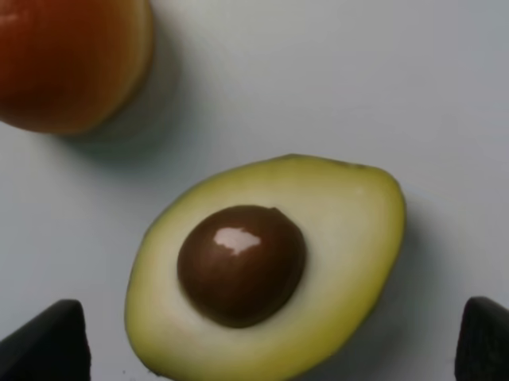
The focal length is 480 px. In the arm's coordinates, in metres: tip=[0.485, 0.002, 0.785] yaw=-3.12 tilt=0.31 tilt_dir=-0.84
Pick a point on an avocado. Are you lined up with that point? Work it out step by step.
Avocado: pixel (271, 262)
Spot straight below the gripper: (275, 287)
Error right in the image ≈ -0.001 m
Error up in the image ≈ 0.007 m
Image right, in the arm's axes = (cos(yaw), sin(yaw)) = (cos(-3.12), sin(-3.12)) = (-1.000, -0.022)
Image up, in the arm's axes = (-sin(yaw), cos(yaw)) = (0.022, -1.000)
Move = error right × image right + error up × image up = -0.001 × (-1.000, -0.022) + 0.007 × (0.022, -1.000) = (0.001, -0.007) m
Goal = tip + move = (0.485, 0.002) + (0.001, -0.007) = (0.486, -0.005) m
Distance to move = √(0.001² + (-0.007)²) = 0.007 m
Lined up (within 0.02 m)? 0.007 < 0.02, so yes
